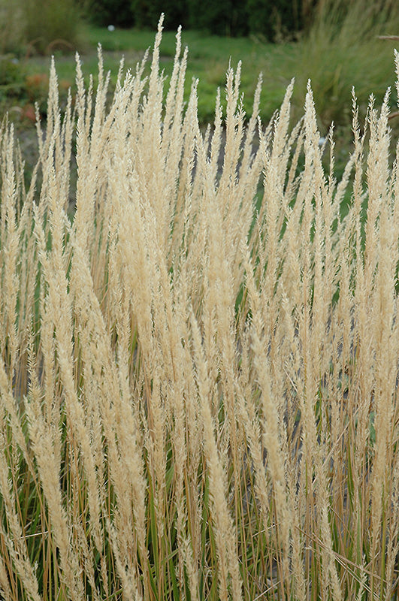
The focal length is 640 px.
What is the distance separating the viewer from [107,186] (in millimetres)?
2746

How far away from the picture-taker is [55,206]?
1364 millimetres

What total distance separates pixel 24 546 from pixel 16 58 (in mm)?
9874

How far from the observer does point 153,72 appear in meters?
2.16

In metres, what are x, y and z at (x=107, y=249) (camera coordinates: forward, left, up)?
(2.76, 0.39, 0.22)

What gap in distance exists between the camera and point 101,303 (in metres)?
2.37

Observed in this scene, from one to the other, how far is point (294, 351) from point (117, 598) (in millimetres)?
778

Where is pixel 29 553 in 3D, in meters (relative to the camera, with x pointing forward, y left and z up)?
(1.89, 0.50, -0.74)

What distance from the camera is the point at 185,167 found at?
2.56 m

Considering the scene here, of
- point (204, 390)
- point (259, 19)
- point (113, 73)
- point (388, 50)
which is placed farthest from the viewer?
point (259, 19)

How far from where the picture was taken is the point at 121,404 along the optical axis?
1206 millimetres

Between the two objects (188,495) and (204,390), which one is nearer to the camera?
(204,390)

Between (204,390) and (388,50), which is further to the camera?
(388,50)

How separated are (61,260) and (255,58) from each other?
1034cm

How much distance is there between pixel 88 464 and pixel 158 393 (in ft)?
0.62

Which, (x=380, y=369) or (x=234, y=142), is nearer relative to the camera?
(x=380, y=369)

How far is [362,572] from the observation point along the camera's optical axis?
126 centimetres

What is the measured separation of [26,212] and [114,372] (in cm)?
141

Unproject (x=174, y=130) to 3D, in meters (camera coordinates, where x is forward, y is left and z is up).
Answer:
(2.10, 0.08, 0.56)

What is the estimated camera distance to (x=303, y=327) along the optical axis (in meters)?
1.42

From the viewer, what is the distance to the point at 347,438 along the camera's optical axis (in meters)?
1.78

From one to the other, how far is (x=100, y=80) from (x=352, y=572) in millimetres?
1938

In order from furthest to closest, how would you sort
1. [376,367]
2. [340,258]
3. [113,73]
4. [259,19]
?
1. [259,19]
2. [113,73]
3. [340,258]
4. [376,367]
